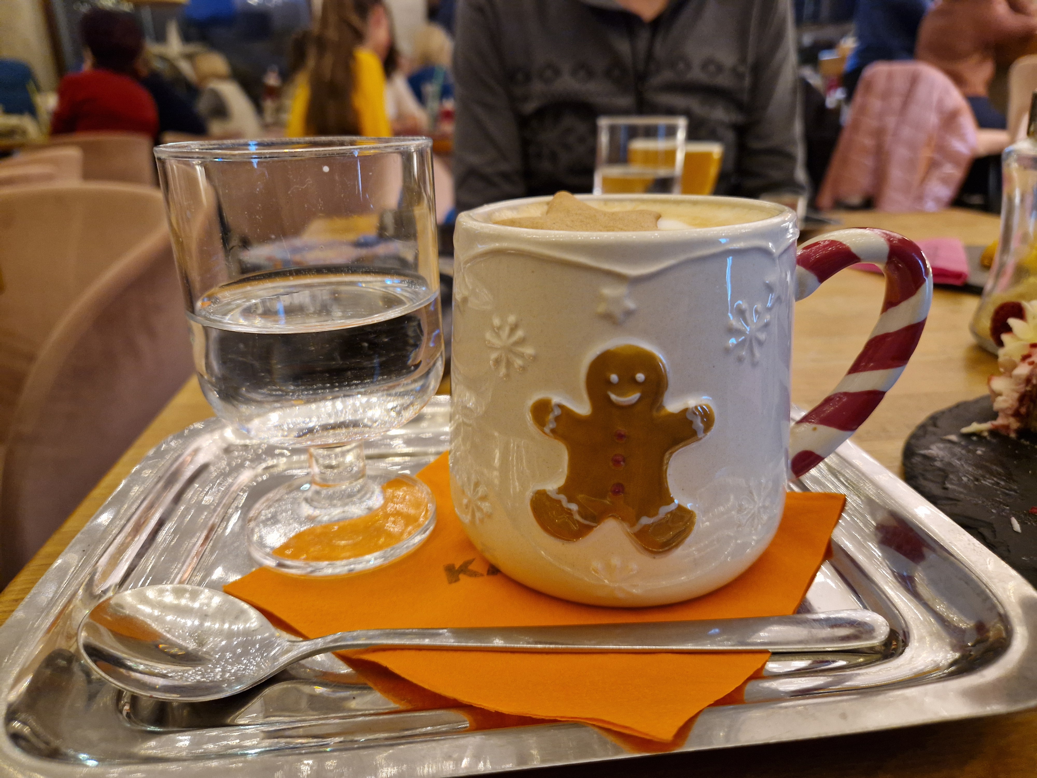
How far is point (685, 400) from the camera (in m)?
0.137
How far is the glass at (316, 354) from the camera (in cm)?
18.6
